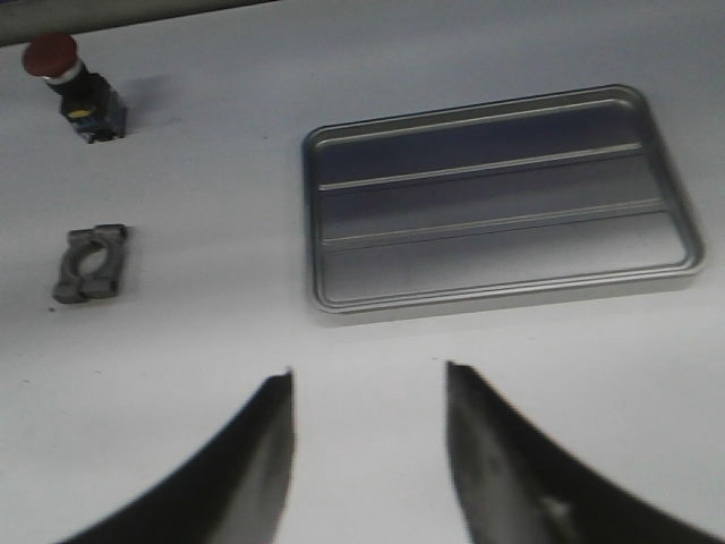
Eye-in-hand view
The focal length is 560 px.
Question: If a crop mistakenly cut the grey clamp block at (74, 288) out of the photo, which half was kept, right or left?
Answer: right

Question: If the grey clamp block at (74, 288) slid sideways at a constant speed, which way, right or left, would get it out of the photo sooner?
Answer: left

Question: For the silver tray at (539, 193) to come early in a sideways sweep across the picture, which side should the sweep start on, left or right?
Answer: right

